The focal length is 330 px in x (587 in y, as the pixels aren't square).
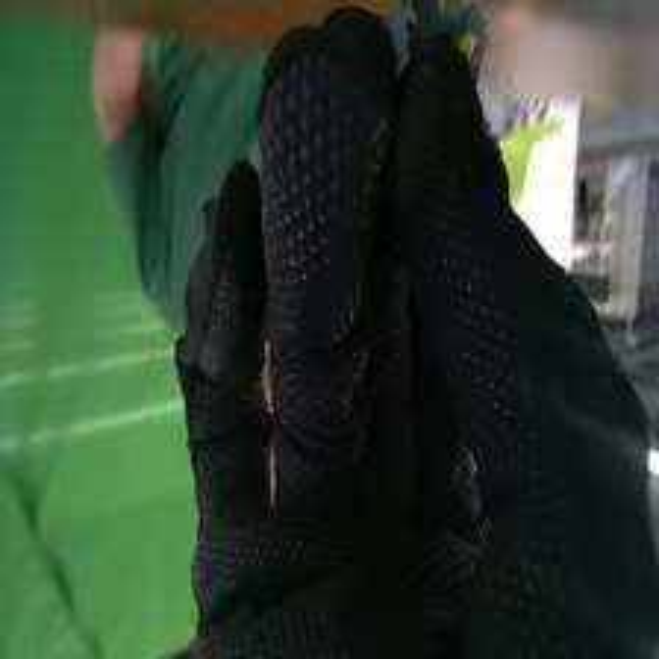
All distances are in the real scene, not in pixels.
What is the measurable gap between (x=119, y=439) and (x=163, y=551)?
0.964ft

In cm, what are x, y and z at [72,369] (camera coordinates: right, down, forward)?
(-84.6, 7.7, 106.9)

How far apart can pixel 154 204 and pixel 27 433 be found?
0.843 metres

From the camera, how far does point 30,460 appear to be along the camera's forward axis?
104.3 centimetres

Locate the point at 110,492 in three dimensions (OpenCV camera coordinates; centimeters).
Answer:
(-77.6, 32.5, 115.0)

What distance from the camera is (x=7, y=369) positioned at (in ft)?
3.264

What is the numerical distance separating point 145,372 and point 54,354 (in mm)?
257

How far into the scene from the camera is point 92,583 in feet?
3.772

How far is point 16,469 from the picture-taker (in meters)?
1.029

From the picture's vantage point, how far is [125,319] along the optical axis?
3.692 feet

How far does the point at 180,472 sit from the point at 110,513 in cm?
23.5

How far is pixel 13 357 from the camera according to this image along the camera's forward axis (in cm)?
99.8

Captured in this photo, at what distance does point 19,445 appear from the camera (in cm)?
102.7

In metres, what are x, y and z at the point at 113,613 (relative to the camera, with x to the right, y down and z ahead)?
(-0.792, 0.581, 1.187)

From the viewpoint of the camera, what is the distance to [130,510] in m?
1.186

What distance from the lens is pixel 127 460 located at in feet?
3.829

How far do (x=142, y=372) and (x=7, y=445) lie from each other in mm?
380

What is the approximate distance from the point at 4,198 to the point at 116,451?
20.76 inches
